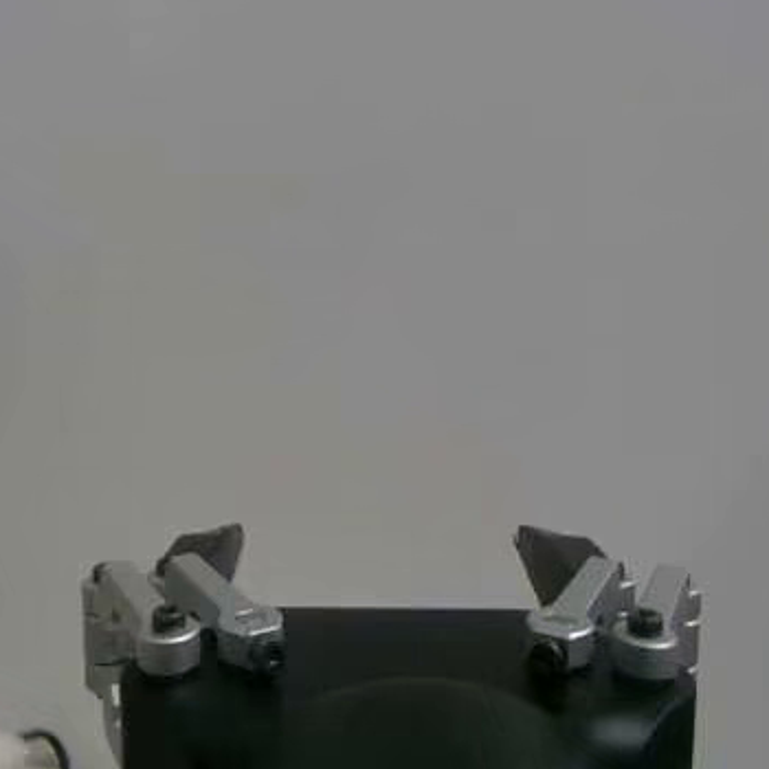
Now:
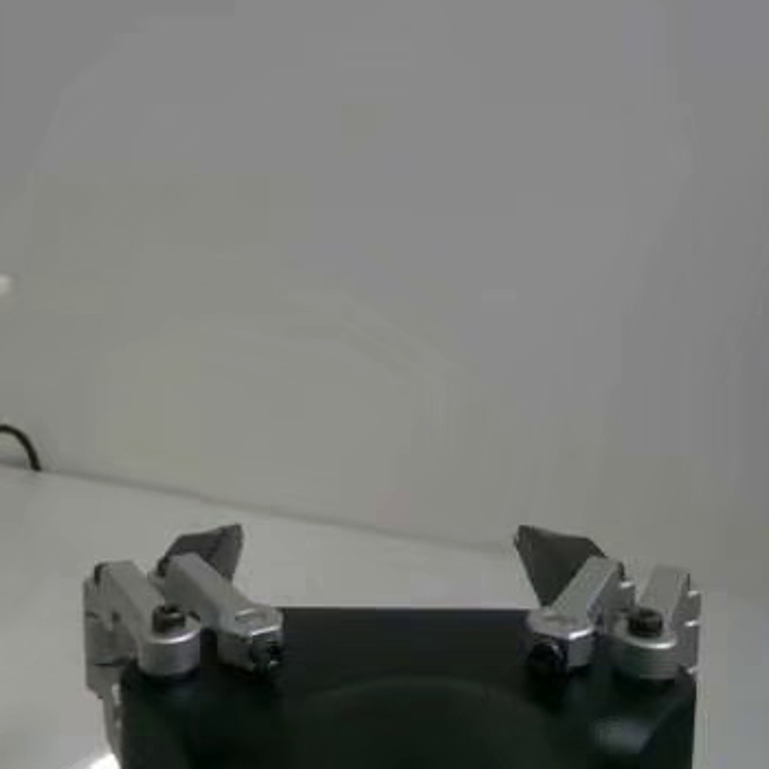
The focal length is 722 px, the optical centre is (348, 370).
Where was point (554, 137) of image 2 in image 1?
[609, 444]
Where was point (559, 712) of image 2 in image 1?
on the gripper
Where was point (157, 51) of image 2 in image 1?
[208, 360]
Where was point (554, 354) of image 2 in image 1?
hidden
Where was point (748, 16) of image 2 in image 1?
out of view
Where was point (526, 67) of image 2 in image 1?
[573, 375]
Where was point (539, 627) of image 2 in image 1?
on the gripper
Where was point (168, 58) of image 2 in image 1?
[218, 366]
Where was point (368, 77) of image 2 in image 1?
[414, 385]
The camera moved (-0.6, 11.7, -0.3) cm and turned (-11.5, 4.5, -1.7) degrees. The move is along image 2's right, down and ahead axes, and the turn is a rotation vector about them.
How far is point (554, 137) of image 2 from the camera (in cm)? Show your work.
Match in image 1: (609, 444)
Lens distortion: small
Corrected for the turn = (609, 444) rotated by (11.5, -4.5, 1.7) degrees = (546, 305)
Shift in y = 305 - 137 = 168 px
Pixels from centre = 305 - 370 = -65 px
Depth = (focal length * move down - pixels from centre * move ahead) / shift = (722 * 11.7 - (-65) * (-0.3)) / 168 = (8447.4 - 19.5) / 168 = 8427.9 / 168 = 50.2 cm
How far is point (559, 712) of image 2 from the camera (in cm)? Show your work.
Match in image 1: it moves with the camera, so can't triangulate
Depth by eye ≈ 13.1 cm
